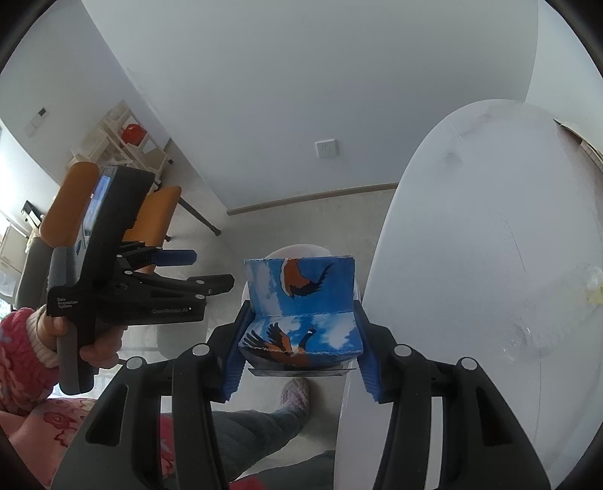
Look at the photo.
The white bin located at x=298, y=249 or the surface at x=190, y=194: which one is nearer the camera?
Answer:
The white bin located at x=298, y=249 is closer to the camera.
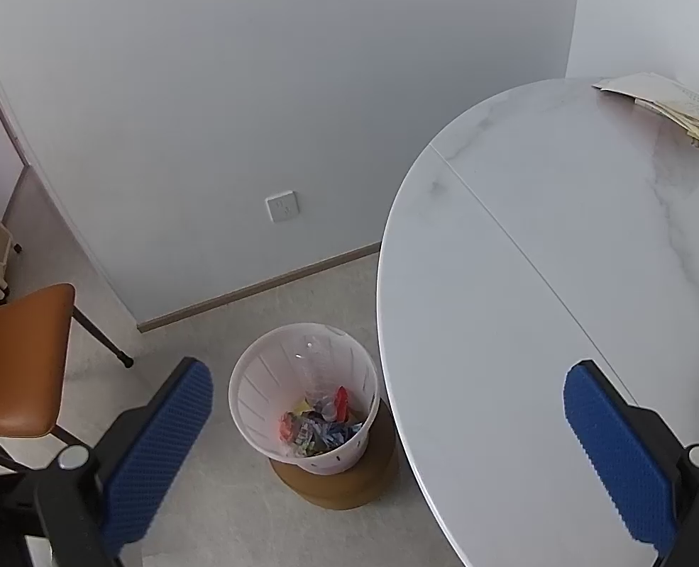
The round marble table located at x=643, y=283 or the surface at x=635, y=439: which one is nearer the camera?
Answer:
The surface at x=635, y=439 is closer to the camera.
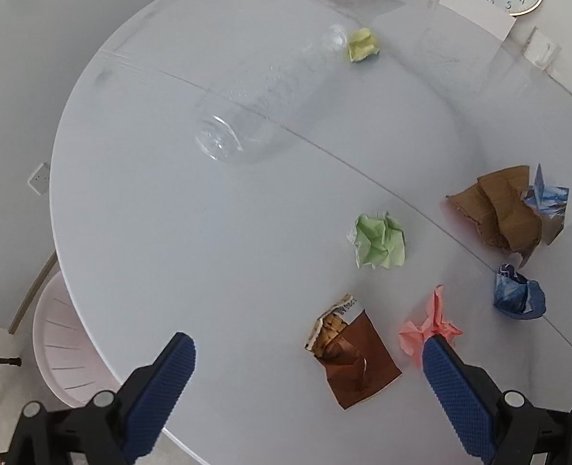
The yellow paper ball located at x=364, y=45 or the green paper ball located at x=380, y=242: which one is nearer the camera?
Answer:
The green paper ball is closer to the camera.
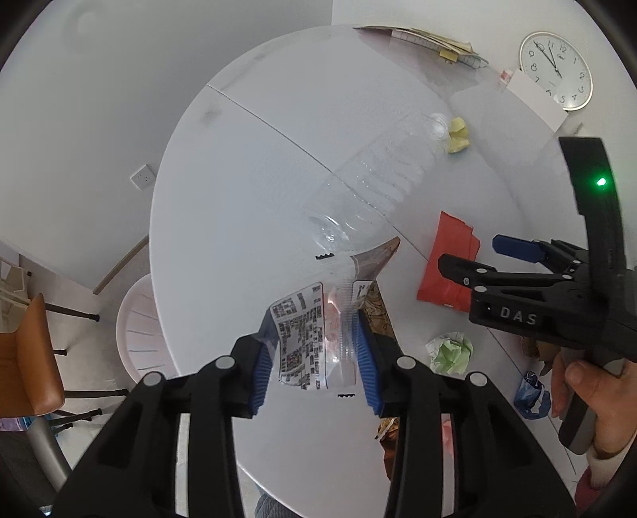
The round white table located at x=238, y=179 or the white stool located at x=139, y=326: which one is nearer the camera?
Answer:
The round white table is closer to the camera.
